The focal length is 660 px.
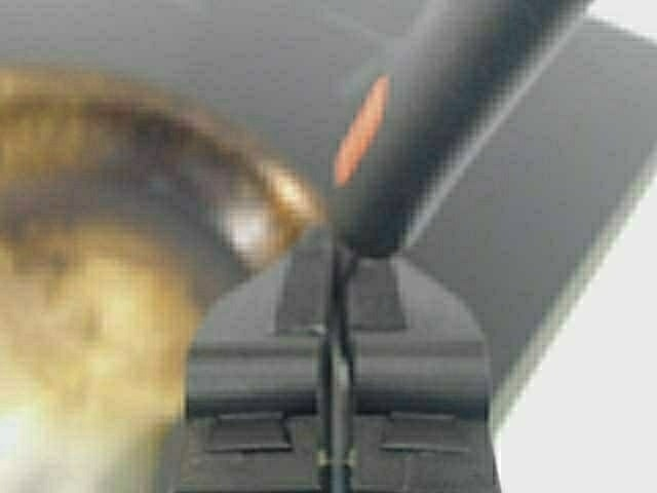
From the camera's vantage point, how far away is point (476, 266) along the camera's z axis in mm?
331

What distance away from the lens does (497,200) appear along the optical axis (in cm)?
35.7

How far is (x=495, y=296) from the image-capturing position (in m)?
0.324

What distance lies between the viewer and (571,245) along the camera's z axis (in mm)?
343

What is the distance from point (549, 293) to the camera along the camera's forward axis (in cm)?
32.2

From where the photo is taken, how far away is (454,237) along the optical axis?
340mm

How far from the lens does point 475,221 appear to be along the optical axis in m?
0.346

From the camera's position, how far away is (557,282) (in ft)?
1.068

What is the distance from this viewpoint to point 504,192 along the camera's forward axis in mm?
361
